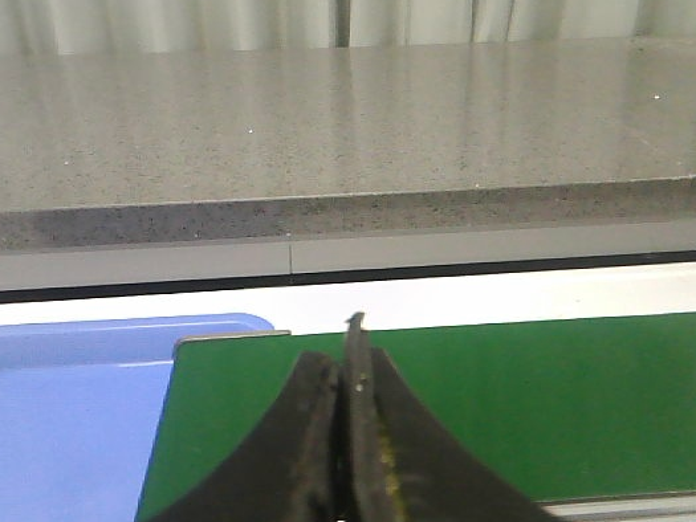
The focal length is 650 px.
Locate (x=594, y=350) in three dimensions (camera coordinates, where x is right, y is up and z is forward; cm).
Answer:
(15.9, -5.8, 42.6)

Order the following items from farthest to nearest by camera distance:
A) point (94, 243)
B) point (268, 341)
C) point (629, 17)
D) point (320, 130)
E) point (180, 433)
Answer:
point (629, 17), point (320, 130), point (94, 243), point (268, 341), point (180, 433)

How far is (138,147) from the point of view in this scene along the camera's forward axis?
70.5 cm

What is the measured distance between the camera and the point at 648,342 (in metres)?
0.431

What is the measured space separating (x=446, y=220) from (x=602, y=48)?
25.20 inches

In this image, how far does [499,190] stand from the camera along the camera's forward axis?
59.4cm

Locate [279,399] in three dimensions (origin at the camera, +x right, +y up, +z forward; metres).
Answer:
(-0.010, -0.021, 0.098)

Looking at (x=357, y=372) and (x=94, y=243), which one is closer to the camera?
(x=357, y=372)

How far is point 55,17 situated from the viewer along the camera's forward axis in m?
1.075

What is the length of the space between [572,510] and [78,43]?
3.561 ft

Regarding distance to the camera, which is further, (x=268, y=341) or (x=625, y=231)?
(x=625, y=231)

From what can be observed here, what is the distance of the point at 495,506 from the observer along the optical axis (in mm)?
70

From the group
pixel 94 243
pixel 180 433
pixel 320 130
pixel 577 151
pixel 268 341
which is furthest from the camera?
pixel 320 130

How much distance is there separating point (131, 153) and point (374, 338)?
39.1 centimetres

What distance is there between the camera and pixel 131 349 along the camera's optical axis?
20.63 inches

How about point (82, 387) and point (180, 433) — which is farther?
point (82, 387)

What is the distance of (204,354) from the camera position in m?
0.430

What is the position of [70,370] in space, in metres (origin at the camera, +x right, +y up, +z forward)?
(-0.221, -0.087, 0.522)

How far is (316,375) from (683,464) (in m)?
0.312

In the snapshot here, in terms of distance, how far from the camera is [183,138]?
2.393ft

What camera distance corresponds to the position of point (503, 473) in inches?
13.47

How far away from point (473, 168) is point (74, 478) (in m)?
0.433

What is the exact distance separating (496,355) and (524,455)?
0.082 metres
